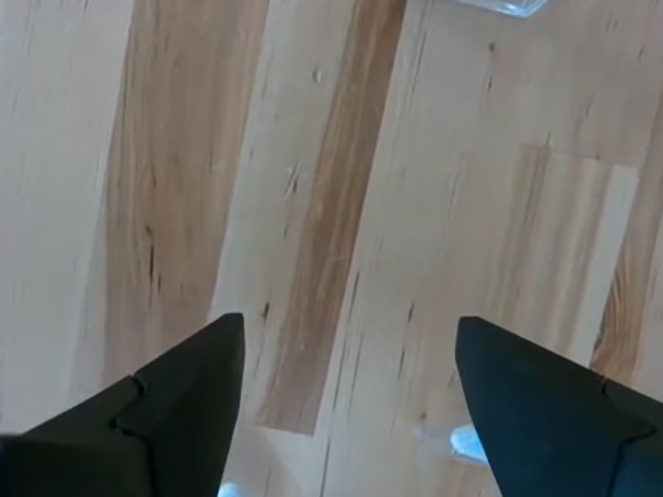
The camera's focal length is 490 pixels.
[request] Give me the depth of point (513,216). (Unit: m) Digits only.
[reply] 0.165
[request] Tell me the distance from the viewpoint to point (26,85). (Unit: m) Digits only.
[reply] 0.158
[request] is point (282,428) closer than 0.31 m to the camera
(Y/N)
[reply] Y
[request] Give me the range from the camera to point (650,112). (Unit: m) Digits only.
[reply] 0.164
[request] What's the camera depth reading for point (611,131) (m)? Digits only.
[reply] 0.164
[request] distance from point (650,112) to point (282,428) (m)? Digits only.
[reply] 0.161
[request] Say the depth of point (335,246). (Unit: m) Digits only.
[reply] 0.164
